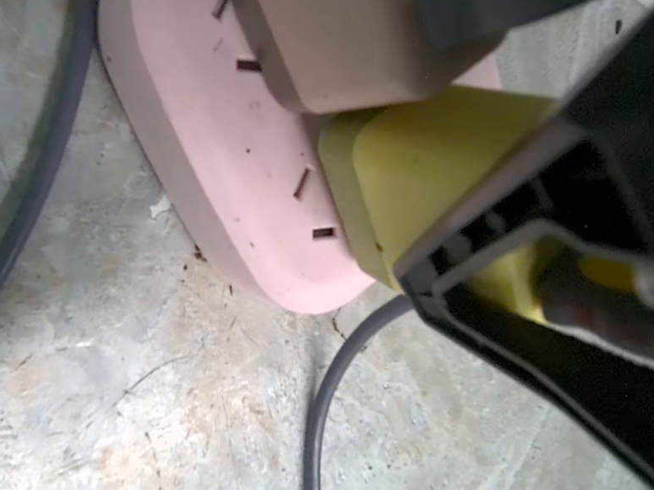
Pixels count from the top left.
<question>which of pixel x=167, y=393 and pixel x=59, y=322 does the camera see from farther away</question>
<answer>pixel x=167, y=393</answer>
<question>How far is pixel x=478, y=260 located from pixel x=39, y=373?</question>
<answer>10.5 cm</answer>
<question>What's the straight distance from pixel x=364, y=466 over to pixel x=59, y=322?</question>
<answer>11.7 cm</answer>
<question>I need to know which is nearer the camera, pixel x=478, y=260 or pixel x=39, y=373.</question>
<answer>pixel x=478, y=260</answer>
<question>Which of these is closer to the viewer: pixel x=408, y=244 or pixel x=580, y=456?</question>
<answer>pixel x=408, y=244</answer>
